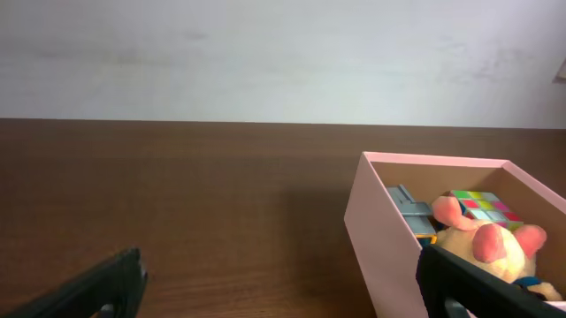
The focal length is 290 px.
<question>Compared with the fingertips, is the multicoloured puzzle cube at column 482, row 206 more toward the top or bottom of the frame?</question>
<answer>The multicoloured puzzle cube at column 482, row 206 is closer to the top edge than the fingertips.</answer>
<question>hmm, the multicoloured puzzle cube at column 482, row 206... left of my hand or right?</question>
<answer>Right, judging by the image.</answer>
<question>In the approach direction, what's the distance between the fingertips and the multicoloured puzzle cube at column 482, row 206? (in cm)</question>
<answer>The multicoloured puzzle cube at column 482, row 206: 20.6 centimeters.</answer>
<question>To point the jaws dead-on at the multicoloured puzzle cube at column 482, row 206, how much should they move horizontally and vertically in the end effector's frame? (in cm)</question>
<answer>Shift 23.3 centimeters to the right and 12.4 centimeters down.</answer>
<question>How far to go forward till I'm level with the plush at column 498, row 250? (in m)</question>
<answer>Approximately 0.100 meters.</answer>
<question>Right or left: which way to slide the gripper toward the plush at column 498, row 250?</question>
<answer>That's right.</answer>
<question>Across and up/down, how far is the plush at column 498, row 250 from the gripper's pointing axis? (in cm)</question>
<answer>The sideways and vertical offset from the gripper's axis to the plush at column 498, row 250 is 16.9 centimeters to the right and 9.1 centimeters down.</answer>
